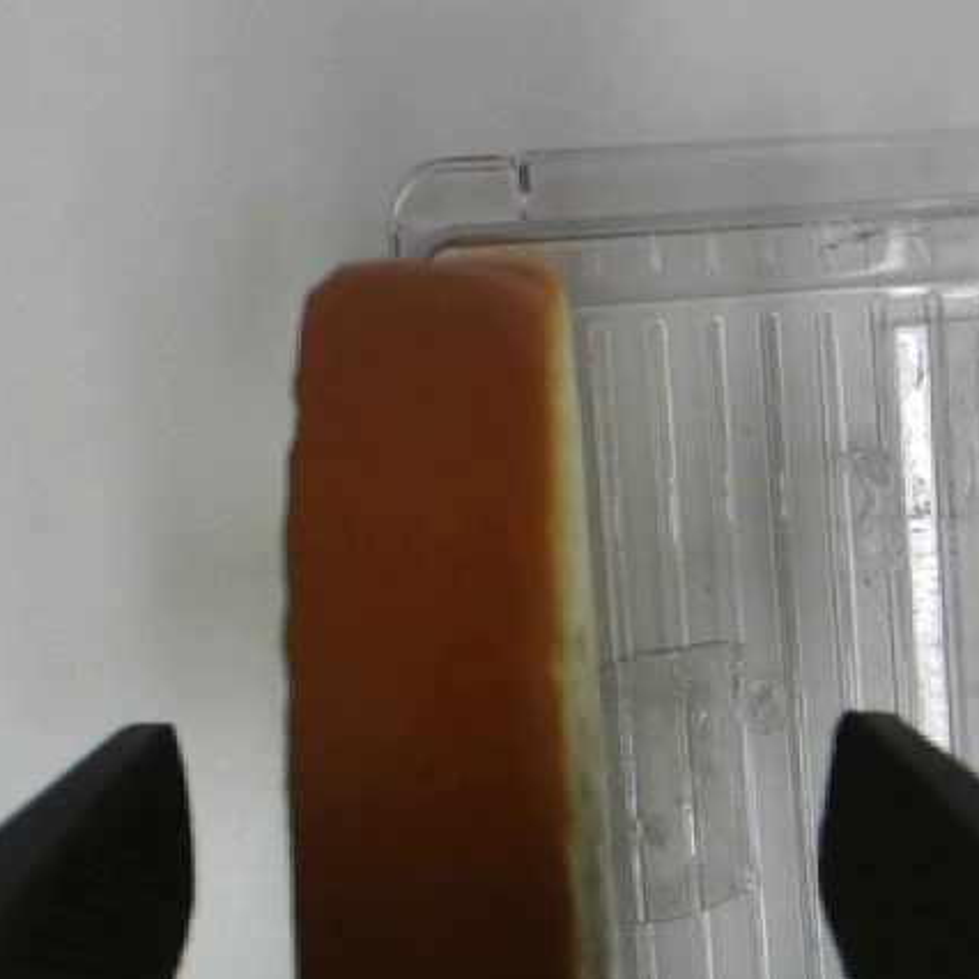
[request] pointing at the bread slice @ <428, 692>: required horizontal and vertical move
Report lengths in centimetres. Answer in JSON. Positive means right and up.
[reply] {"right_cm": -0.5, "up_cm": 3.3}
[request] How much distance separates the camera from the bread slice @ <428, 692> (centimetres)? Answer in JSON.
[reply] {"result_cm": 7.7}
